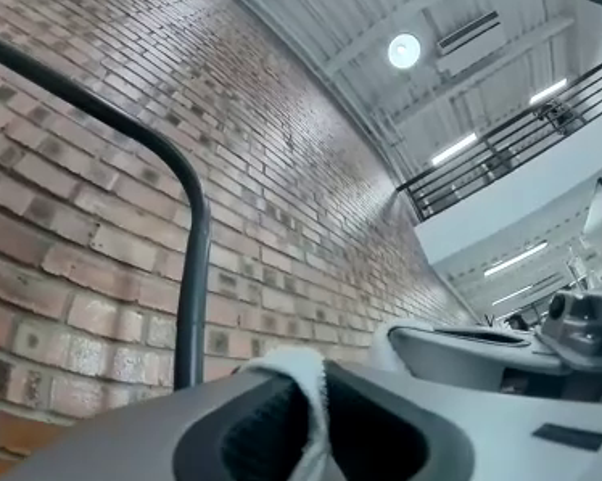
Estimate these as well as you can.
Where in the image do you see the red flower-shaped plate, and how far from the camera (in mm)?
no red flower-shaped plate in view
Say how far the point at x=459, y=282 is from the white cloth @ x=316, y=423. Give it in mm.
5611 millimetres
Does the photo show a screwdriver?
no
